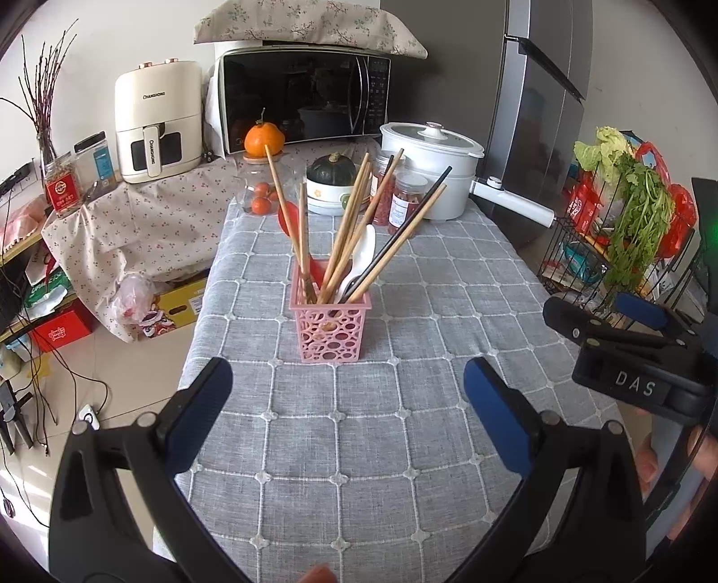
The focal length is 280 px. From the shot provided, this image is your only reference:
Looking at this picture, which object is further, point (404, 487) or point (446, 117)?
point (446, 117)

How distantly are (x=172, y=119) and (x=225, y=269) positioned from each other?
15.74 inches

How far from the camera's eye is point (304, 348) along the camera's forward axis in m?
0.296

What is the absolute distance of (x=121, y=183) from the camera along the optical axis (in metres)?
0.479

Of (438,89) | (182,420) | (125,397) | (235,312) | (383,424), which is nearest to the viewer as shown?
(182,420)

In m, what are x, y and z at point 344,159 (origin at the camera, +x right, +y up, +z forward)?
(-0.005, 0.262, 0.549)

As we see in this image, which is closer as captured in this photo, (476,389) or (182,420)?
(182,420)

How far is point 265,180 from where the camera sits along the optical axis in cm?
53.4

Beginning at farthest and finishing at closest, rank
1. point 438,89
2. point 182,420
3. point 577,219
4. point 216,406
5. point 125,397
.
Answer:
1. point 438,89
2. point 125,397
3. point 577,219
4. point 216,406
5. point 182,420

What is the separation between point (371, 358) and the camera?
0.326 m

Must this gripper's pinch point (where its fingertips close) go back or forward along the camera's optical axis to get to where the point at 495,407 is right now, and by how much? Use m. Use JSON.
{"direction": "back", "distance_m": 0.052}

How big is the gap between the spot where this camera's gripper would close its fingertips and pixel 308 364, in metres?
0.201

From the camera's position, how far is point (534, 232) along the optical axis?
1122 mm

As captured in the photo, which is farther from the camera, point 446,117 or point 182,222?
point 446,117

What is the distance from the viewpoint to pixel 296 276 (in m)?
0.283

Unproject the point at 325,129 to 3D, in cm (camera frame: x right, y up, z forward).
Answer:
(-5.5, 39.6, 64.0)

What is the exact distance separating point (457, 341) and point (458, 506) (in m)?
0.219

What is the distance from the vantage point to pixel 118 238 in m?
0.485

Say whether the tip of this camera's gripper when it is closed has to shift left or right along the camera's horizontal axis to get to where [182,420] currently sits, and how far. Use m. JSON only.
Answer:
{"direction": "left", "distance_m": 0.051}

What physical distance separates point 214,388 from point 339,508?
199mm

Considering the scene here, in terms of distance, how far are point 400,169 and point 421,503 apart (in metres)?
0.510

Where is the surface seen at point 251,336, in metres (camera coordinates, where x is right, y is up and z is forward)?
(-0.125, -0.070, 0.340)

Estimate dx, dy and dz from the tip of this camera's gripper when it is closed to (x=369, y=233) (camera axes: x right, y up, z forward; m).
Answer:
(0.023, 0.083, 0.141)

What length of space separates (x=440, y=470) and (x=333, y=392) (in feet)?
0.480

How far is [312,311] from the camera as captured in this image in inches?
10.15

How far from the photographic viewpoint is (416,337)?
1.153ft

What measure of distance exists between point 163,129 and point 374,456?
2.332ft
